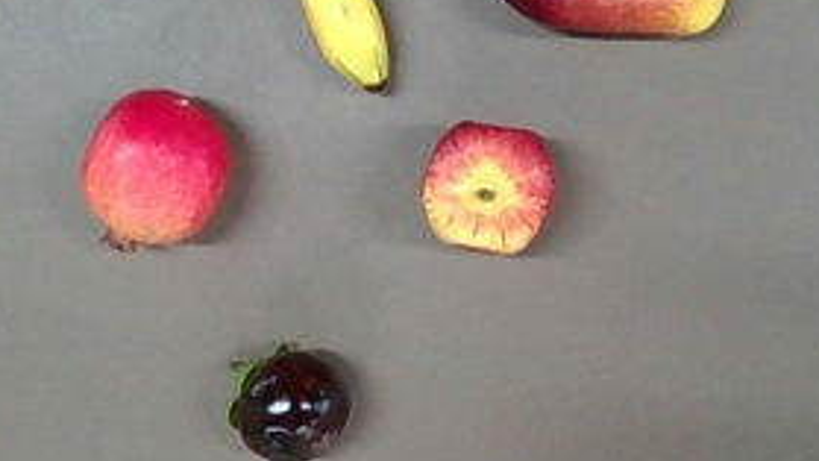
(1) To touch the pink-red round fruit near (x=159, y=160) and then the small dark round fruit near (x=289, y=409), should the gripper travel to the left or right?
A) left
B) right
Solution: B)
(2) Which way, left or right, should the view swing so the shot moves off the pink-red round fruit near (x=159, y=160) and onto the apple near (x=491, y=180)?
A) left
B) right
Solution: B)
(3) If the small dark round fruit near (x=289, y=409) were packed so it is in the same image column as the apple, would that mean pushing it left?
A) no
B) yes
Solution: A)
(4) If the image is read out row by row starting from the top, is the small dark round fruit near (x=289, y=409) reached after the pink-red round fruit near (x=159, y=160)?
A) no
B) yes
Solution: B)
